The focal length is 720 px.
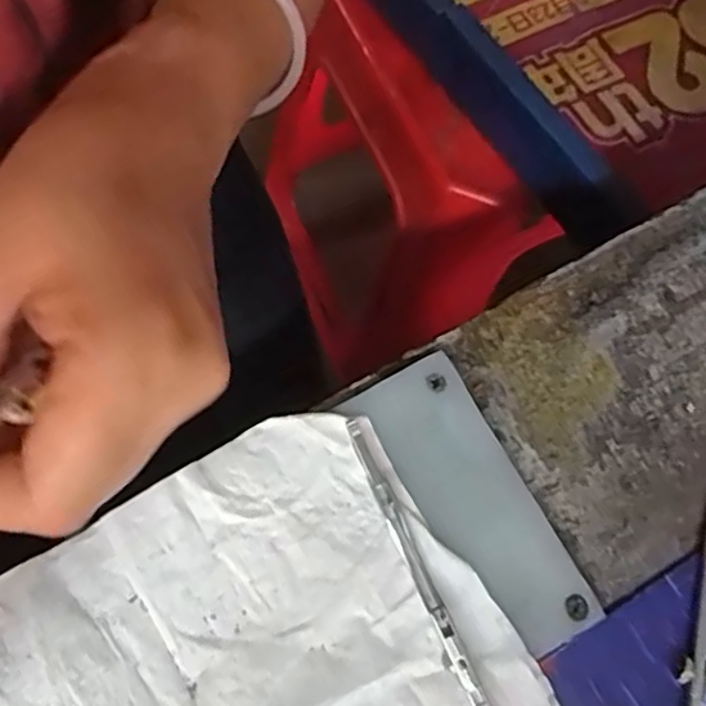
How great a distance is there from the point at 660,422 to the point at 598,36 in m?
0.380

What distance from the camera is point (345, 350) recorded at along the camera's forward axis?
65.0cm

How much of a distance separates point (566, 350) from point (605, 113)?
1.021ft

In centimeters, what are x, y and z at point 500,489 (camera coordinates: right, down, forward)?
(4.6, 4.3, 23.5)

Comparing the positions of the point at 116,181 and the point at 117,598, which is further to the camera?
the point at 117,598

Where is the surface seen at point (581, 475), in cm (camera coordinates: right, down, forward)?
(7.5, 4.0, 24.9)

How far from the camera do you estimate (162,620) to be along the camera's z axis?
209 mm

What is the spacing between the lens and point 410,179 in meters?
0.543

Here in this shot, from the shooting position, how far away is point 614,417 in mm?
257

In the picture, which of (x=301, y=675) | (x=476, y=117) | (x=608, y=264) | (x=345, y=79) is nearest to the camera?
(x=301, y=675)

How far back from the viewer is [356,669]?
8.29 inches

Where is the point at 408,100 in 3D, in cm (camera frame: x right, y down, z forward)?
(3.9, -17.8, 51.1)

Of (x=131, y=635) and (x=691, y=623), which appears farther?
(x=691, y=623)

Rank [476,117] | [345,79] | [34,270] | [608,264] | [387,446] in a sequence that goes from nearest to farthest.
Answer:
[34,270] → [387,446] → [608,264] → [476,117] → [345,79]

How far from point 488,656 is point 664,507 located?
79mm

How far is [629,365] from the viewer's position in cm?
26.4

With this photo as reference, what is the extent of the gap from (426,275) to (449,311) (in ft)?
0.117

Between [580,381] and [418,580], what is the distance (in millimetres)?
92

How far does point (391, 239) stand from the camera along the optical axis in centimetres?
62.1

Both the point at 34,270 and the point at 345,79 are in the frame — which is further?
the point at 345,79

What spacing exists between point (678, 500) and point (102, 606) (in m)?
0.184

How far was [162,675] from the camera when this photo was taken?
0.205 m

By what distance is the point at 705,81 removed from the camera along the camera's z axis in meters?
0.536
